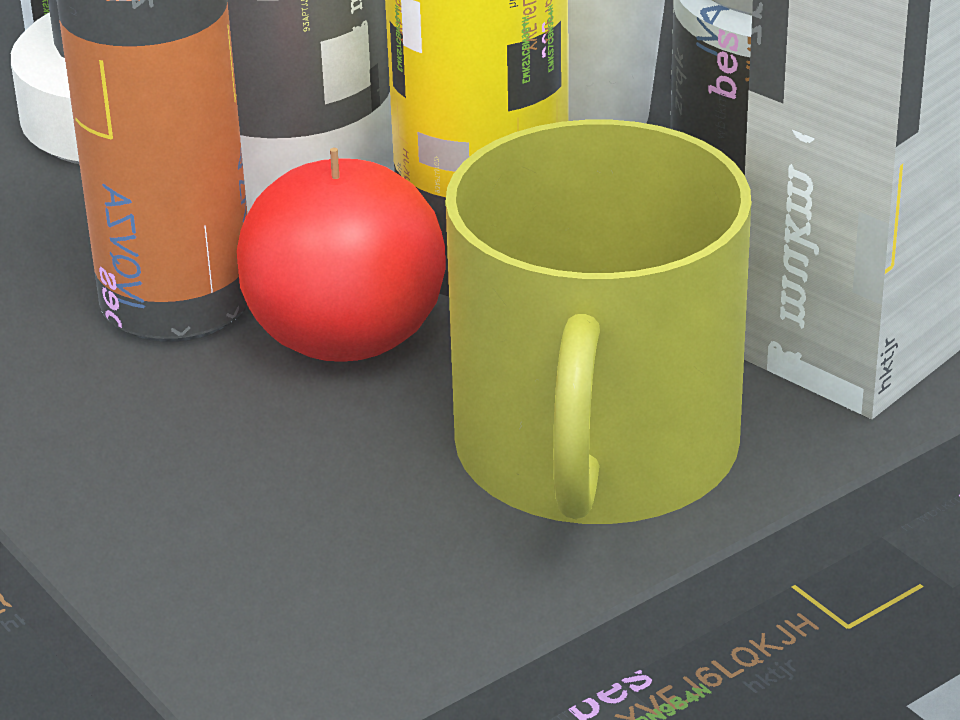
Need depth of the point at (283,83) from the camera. I'd say 824 millimeters.
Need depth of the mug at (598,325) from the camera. I'd say 679 millimeters.
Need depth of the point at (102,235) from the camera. I'd say 787 millimeters.
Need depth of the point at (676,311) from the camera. I'd say 684 millimeters.
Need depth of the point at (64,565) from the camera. I'd say 713 millimeters.
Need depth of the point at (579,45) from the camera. I'd say 878 millimeters.
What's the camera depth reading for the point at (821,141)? The depth is 722 millimeters.
